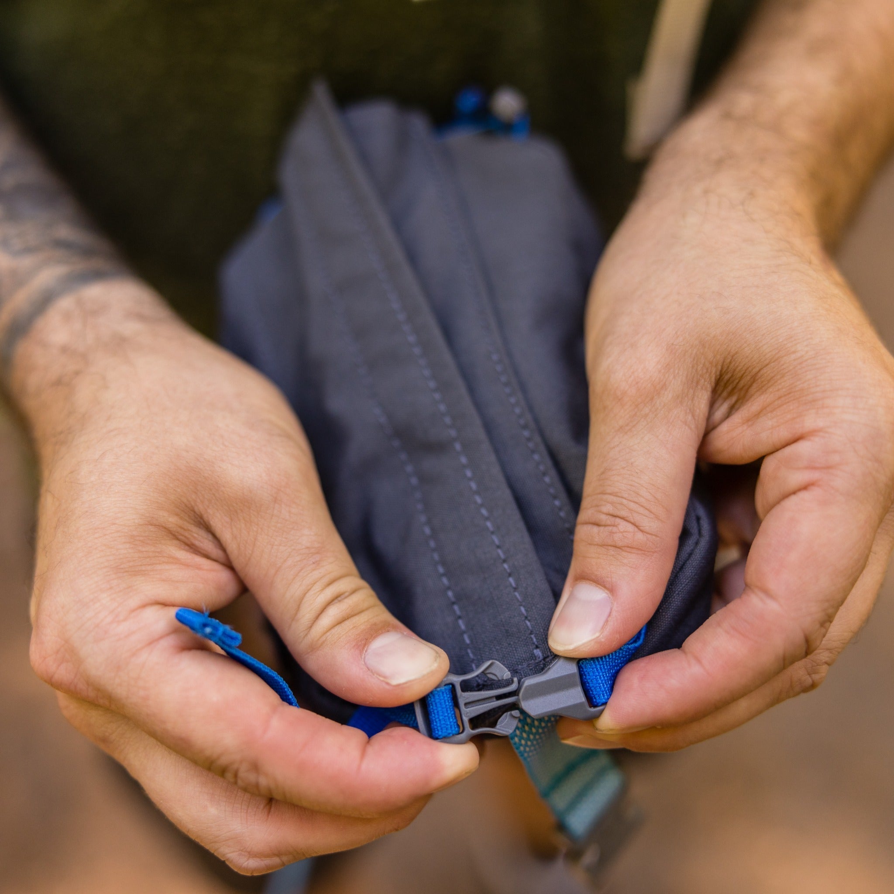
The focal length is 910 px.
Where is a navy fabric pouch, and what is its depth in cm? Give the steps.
Location: (441, 375)
Edges: (320, 84), (539, 669)
Size in the image = sqrt((539 - 320)^2 + (669 - 84)^2) = 625 px
True size: about 18.0 cm
Distance from the camera = focal length * true size / size in the image = 910 * 18.0 / 625 = 26.2 cm
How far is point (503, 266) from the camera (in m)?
0.27
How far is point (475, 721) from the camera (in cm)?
21.6
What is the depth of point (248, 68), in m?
0.33
